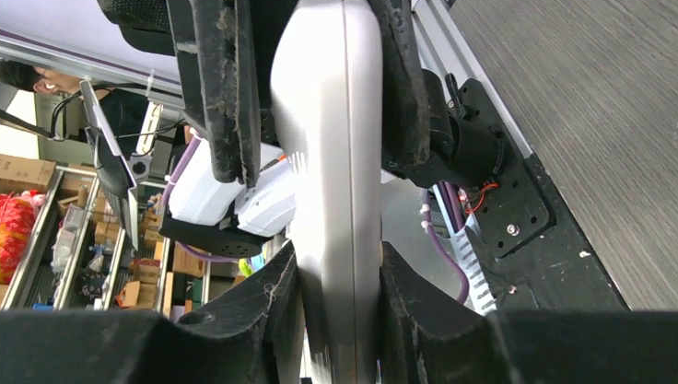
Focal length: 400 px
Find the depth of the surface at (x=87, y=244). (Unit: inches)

About 133 in

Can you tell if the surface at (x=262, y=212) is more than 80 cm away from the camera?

No

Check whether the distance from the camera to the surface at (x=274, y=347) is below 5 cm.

No

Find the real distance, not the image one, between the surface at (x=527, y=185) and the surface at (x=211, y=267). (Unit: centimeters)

About 369 cm

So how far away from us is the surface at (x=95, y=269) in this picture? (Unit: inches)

About 130 in

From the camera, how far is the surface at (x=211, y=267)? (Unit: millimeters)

About 3706 mm

